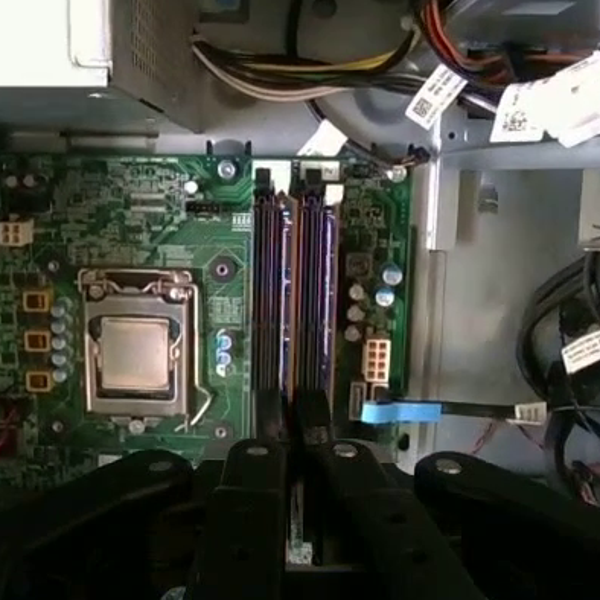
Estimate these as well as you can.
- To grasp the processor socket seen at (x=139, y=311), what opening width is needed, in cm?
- ~4.9 cm
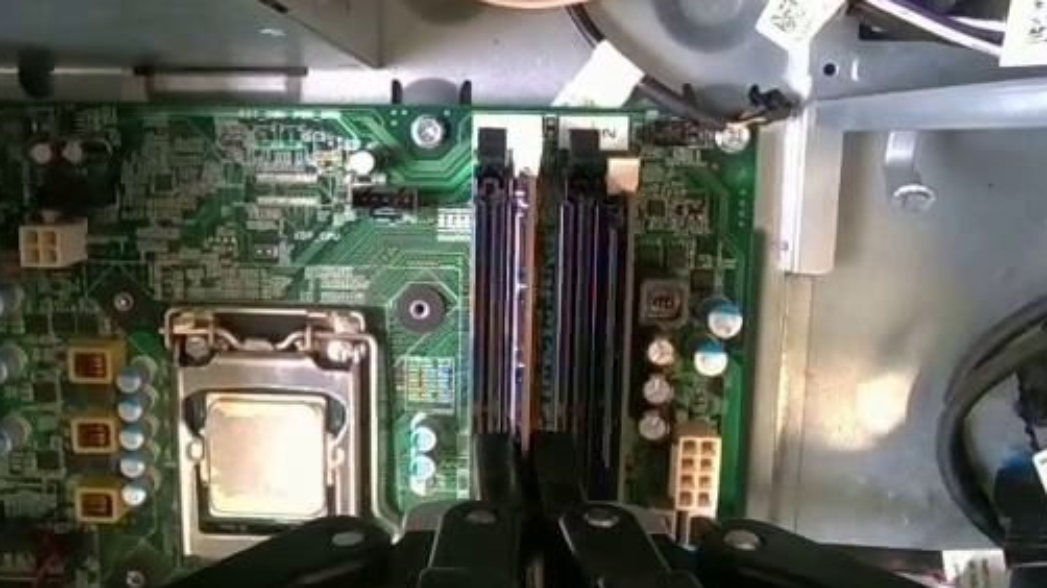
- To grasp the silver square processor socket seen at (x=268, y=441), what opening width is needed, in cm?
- ~3.1 cm
